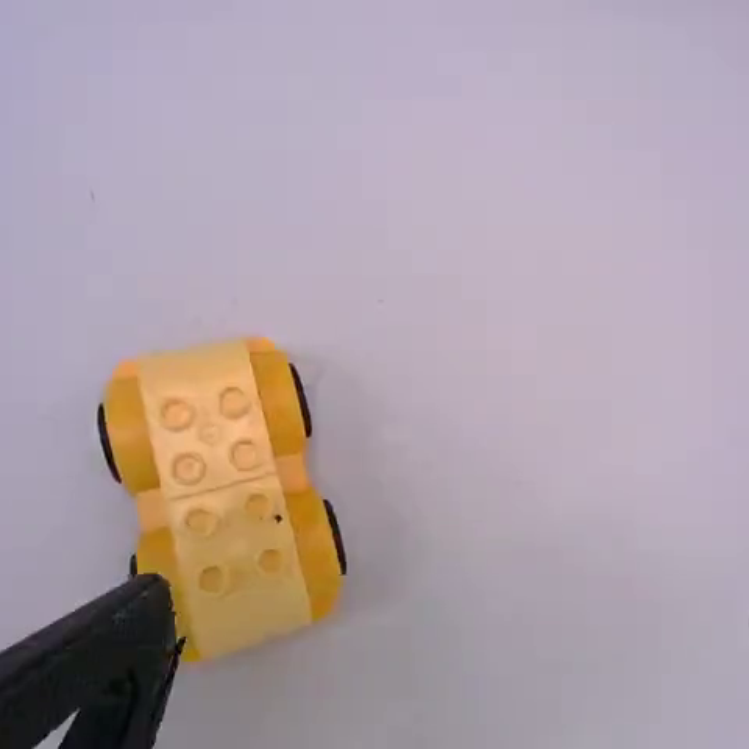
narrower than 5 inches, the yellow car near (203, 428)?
yes
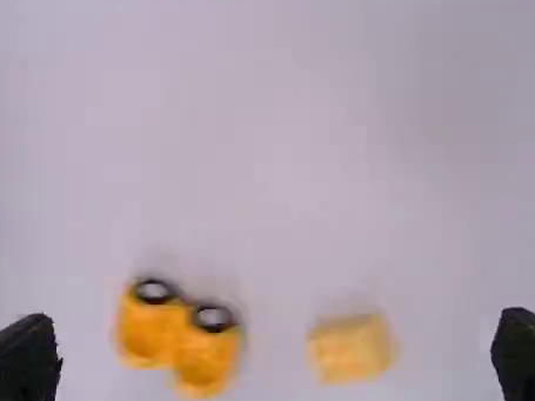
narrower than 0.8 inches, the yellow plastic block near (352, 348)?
no
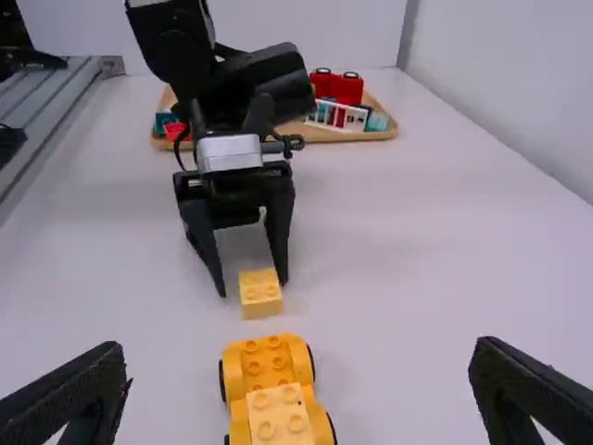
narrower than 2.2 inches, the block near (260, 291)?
yes
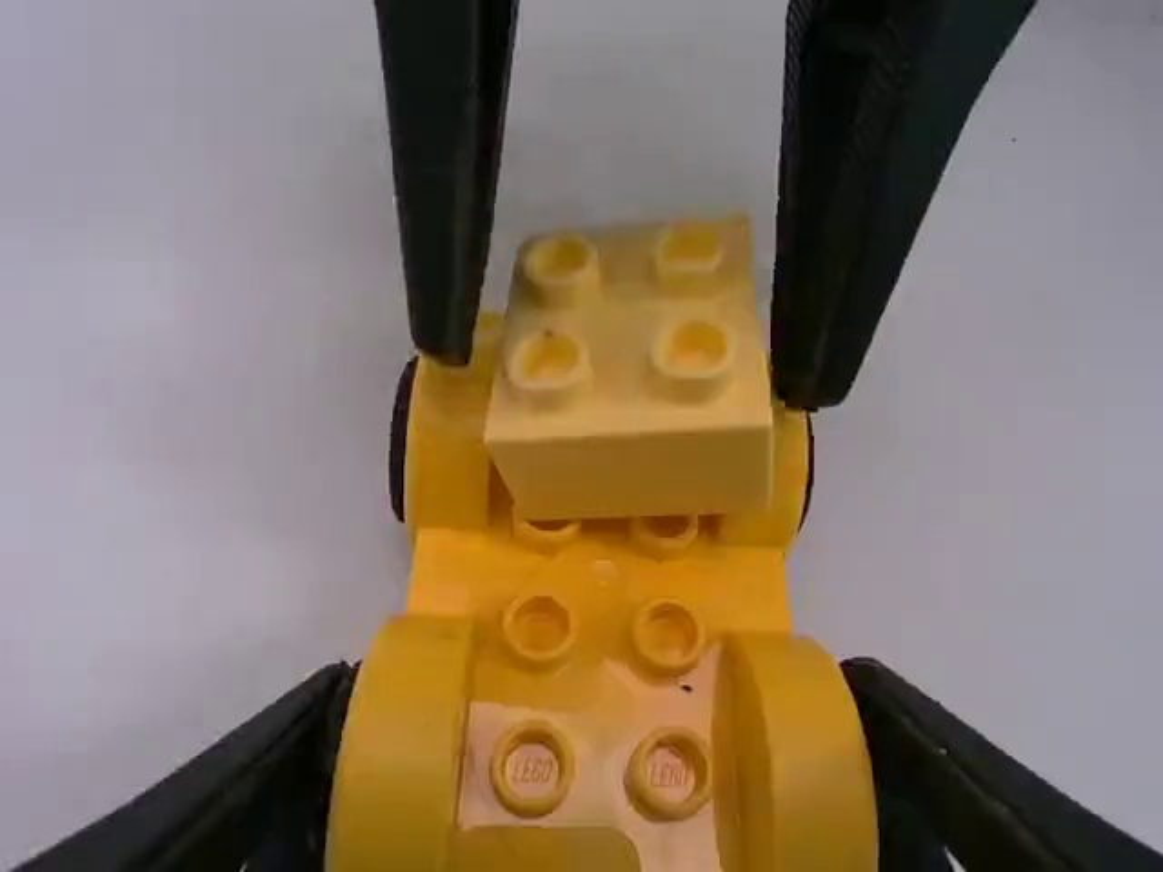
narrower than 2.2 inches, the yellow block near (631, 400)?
yes
